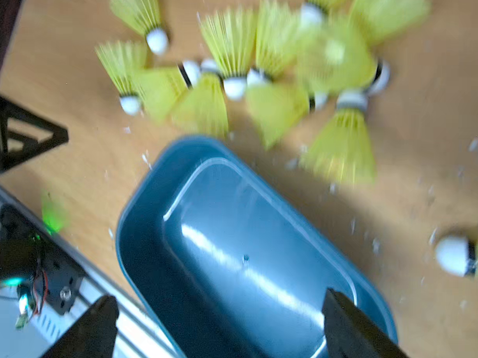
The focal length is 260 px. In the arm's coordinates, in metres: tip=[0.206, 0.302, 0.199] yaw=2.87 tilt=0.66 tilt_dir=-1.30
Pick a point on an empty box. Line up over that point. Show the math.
Empty box: at (240, 231)
Where the gripper would land: (281, 230)
Gap right in the picture ≈ -0.045 m
Gap up in the picture ≈ -0.004 m
Picture right, in the arm's axes = (cos(yaw), sin(yaw)) = (cos(2.87), sin(2.87)) = (-0.963, 0.268)
Picture up, in the arm's axes = (-sin(yaw), cos(yaw)) = (-0.268, -0.963)
Move = gap right × picture right + gap up × picture up = -0.045 × (-0.963, 0.268) + (-0.004) × (-0.268, -0.963) = (0.044, -0.008) m
Target = tip + move = (0.206, 0.302) + (0.044, -0.008) = (0.250, 0.294) m
Length of the move = √(0.044² + (-0.008)²) = 0.045 m
Lined up to begin with (within 0.02 m)? 0.045 ≥ 0.02, so no
